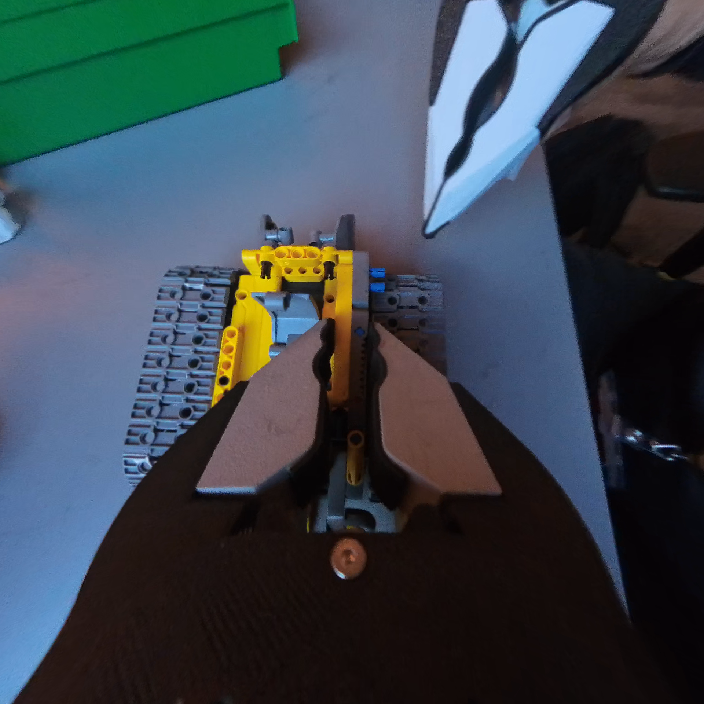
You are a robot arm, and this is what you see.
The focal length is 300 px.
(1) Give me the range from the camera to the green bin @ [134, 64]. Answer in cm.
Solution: 22.8 cm from the camera.
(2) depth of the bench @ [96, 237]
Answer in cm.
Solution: Depth: 23.0 cm.
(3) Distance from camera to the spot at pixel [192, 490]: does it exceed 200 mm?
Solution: No.
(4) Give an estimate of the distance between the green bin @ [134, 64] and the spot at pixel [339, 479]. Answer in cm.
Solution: Just about 33.7 cm.
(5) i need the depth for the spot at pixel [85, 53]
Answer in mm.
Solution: Estimated at 211 mm.
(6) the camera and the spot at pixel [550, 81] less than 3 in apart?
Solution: No.
